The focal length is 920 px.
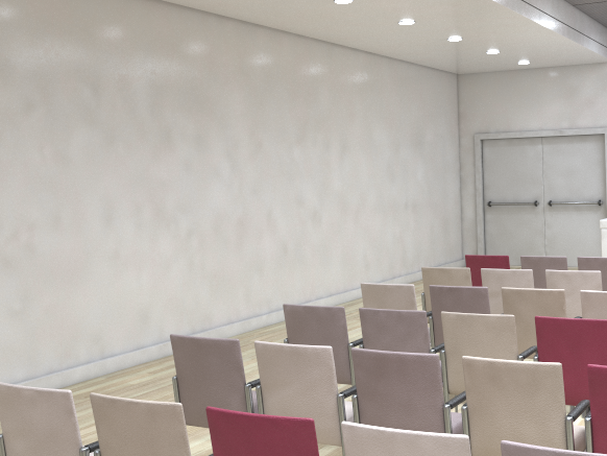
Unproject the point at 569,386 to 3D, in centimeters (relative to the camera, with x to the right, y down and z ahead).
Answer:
(151, 89, 531)

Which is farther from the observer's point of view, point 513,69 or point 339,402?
point 513,69

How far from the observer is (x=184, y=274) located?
373 inches

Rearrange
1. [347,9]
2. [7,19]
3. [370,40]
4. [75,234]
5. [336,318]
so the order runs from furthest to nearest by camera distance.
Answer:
[370,40], [347,9], [75,234], [7,19], [336,318]

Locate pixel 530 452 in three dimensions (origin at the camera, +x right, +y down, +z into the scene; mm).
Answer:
(685, 675, 2844)

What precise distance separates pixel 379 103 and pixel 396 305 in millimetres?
7132

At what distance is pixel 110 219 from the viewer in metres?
8.46

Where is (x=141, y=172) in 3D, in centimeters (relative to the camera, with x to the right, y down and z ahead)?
(-156, -53, 885)

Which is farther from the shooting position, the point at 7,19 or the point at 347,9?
the point at 347,9

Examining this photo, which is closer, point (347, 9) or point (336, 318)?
point (336, 318)

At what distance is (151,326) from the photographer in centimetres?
902

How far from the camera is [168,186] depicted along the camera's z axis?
30.3 ft

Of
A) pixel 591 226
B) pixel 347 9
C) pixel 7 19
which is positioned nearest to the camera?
pixel 7 19

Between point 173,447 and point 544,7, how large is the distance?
935cm

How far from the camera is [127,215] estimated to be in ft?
28.5

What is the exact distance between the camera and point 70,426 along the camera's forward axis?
3791 millimetres

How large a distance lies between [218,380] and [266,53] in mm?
6604

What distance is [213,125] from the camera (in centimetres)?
991

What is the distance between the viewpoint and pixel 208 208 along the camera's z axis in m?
9.84

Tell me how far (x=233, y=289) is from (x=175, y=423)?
267 inches

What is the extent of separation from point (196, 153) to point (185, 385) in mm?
4882

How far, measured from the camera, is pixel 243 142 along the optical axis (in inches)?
411

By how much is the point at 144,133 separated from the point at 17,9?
187cm
